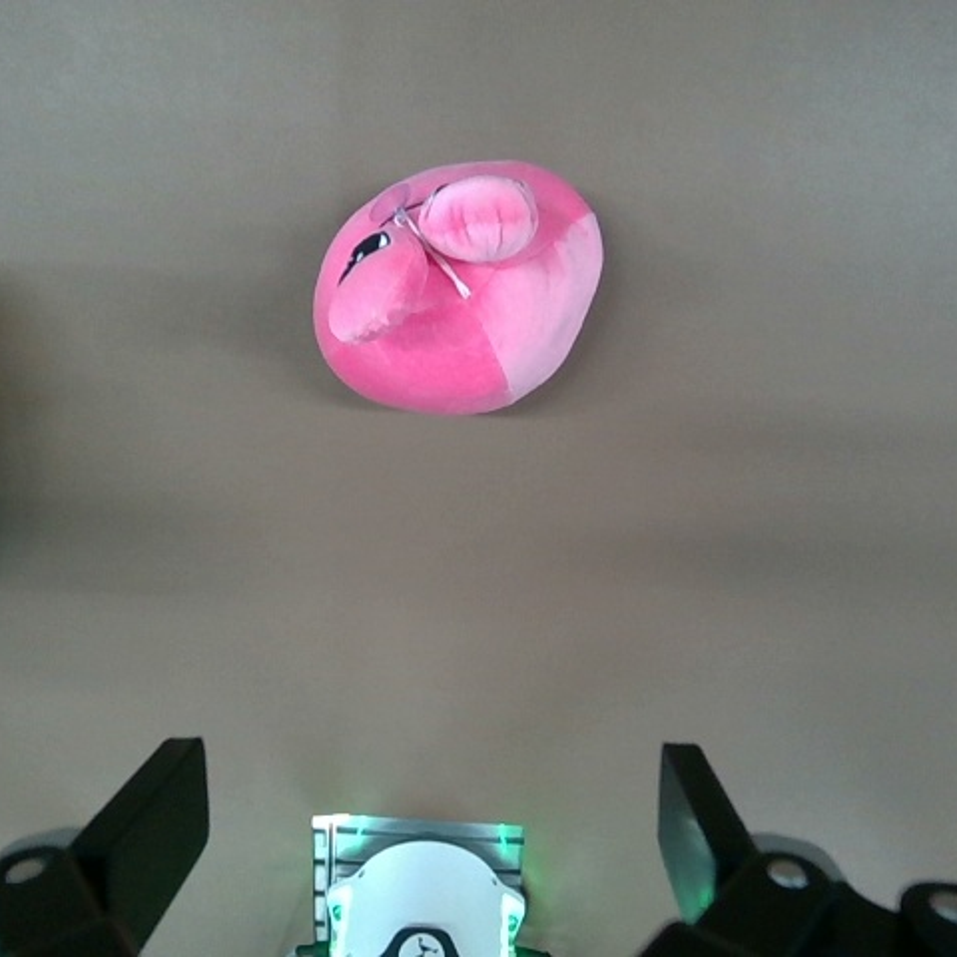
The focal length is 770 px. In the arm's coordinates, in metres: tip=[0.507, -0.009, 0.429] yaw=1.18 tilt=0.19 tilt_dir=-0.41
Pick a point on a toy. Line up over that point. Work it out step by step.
Toy: pixel (455, 288)
Going straight down, the gripper lands at: (474, 386)
Error right in the picture ≈ -0.005 m
Error up in the picture ≈ 0.081 m
Picture right, in the arm's axes = (cos(yaw), sin(yaw)) = (cos(1.18), sin(1.18)) = (0.381, 0.925)
Picture up, in the arm's axes = (-sin(yaw), cos(yaw)) = (-0.925, 0.381)
Move = error right · picture right + error up · picture up = -0.005 · (0.381, 0.925) + 0.081 · (-0.925, 0.381) = (-0.077, 0.026) m
Target = tip + move = (0.507, -0.009) + (-0.077, 0.026) = (0.430, 0.017) m
Length of the move = √((-0.077)² + 0.026²) = 0.081 m
Lined up to begin with (within 0.02 m)? 0.081 ≥ 0.02, so no
